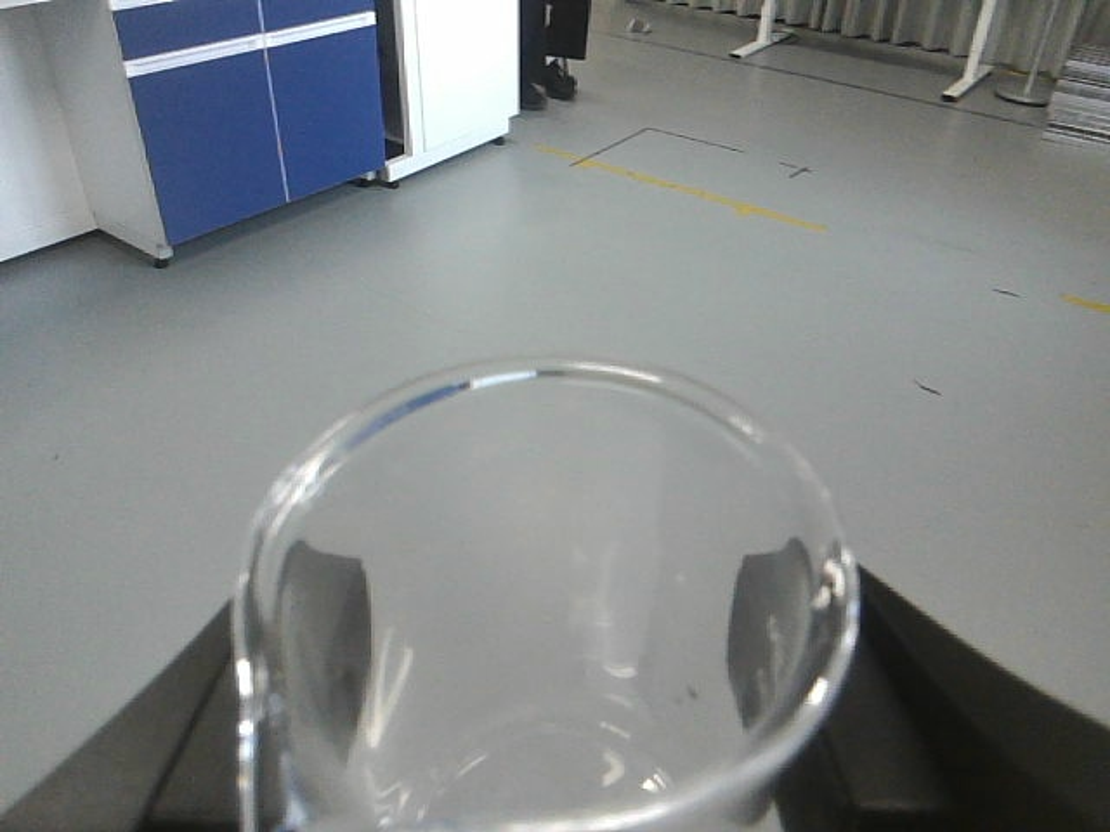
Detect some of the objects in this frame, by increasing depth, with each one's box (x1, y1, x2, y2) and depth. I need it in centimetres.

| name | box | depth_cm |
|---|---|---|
| blue and white cabinet | [49, 0, 385, 260] | 218.5 |
| black shoe | [520, 83, 548, 111] | 356.8 |
| black shoe | [541, 61, 578, 101] | 370.8 |
| white metal stand | [996, 0, 1061, 106] | 400.4 |

